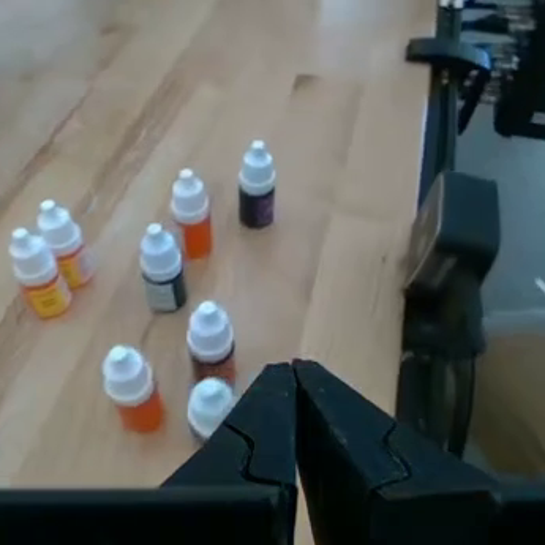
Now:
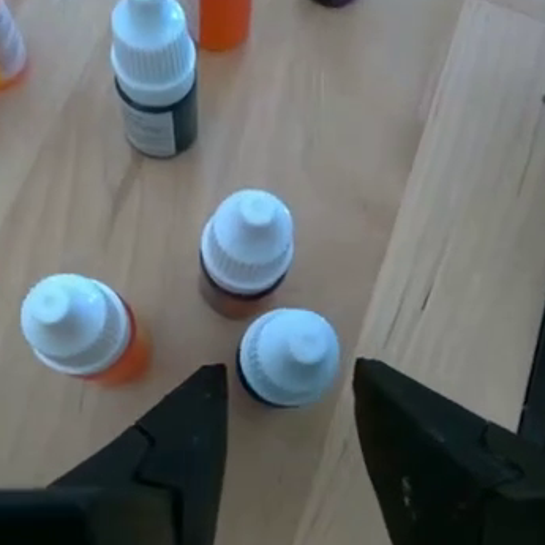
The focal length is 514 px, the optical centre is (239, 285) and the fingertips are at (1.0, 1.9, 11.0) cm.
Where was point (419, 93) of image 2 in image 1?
[309, 265]
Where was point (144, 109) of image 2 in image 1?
[157, 283]
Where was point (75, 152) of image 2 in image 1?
[121, 315]
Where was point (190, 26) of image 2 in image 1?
[178, 244]
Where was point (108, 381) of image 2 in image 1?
[142, 427]
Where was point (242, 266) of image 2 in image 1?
[206, 339]
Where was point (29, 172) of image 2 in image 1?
[96, 326]
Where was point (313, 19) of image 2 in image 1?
[247, 236]
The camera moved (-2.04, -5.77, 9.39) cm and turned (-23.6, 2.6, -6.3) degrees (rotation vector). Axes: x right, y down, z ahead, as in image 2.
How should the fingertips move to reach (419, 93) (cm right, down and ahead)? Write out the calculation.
Match in image 1: (309, 265)
Lens distortion: small
With the camera's turn undone = (309, 265) rotated by (23.6, -2.6, 6.3) degrees = (306, 45)
Disparity in x = 306 - 419 = -113 px
Pixels from centre = 306 - 239 = 67 px
Depth = (focal length × move right - pixels from centre × move ahead) / disparity = (514 × (-2.04) - 67 × 9.39) / (-113) = (-1048.56 - 629.13) / (-113) = -1677.69 / (-113) = 14.8 cm
Right of the camera = (x - centre x) × depth / focal length = (419 - 239) × 14.8 / 514 = 5.2 cm
Down from the camera = (y - centre y) × depth / focal length = (93 - 285) × 14.8 / 514 = -5.5 cm
Offset = (right, down, depth) - fingertips = (5.2, -5.5, 14.8) - (1.0, 1.9, 11.0) = (4.2, -7.4, 3.8) cm
Between the fingers? no
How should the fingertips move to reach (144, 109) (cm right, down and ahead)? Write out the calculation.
Match in image 1: (157, 283)
Lens distortion: small
With the camera's turn undone = (157, 283) rotated by (23.6, -2.6, 6.3) degrees = (137, 45)
Disparity in y = 45 - 109 = -64 px
Pixels from centre = 45 - 285 = -240 px
Depth = (focal length × move down - pixels from centre × move ahead) / disparity = (514 × (-5.77) - (-240) × 9.39) / (-64) = (-2965.78 - (-2253.6)) / (-64) = -712.18 / (-64) = 11.1 cm
Right of the camera = (x - centre x) × depth / focal length = (144 - 239) × 11.1 / 514 = -2.1 cm
Down from the camera = (y - centre y) × depth / focal length = (109 - 285) × 11.1 / 514 = -3.8 cm
Offset = (right, down, depth) - fingertips = (-2.1, -3.8, 11.1) - (1.0, 1.9, 11.0) = (-3.1, -5.7, 0.1) cm
Between the fingers? no
